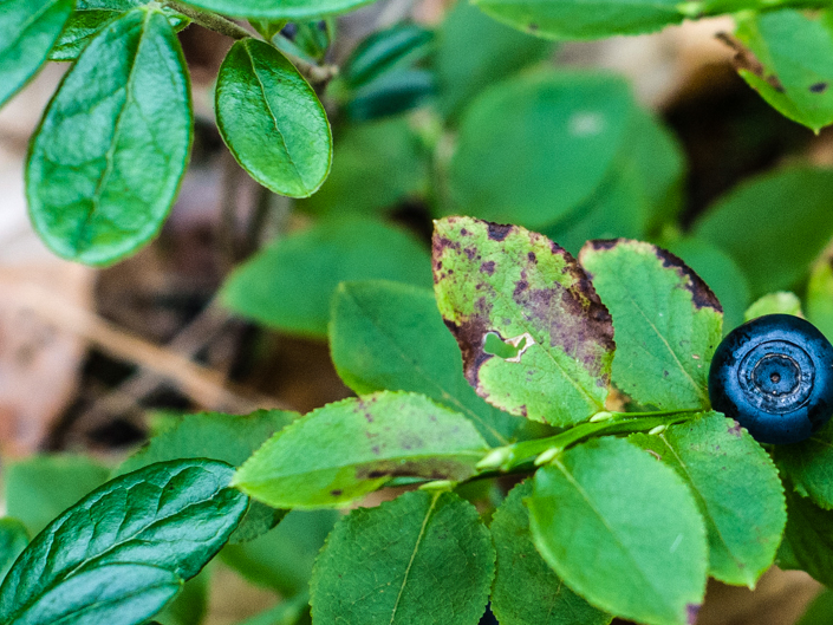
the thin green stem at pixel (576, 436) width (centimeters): 0.1
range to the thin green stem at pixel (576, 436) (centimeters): 6.9
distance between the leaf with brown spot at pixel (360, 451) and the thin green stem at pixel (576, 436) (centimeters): 1.2
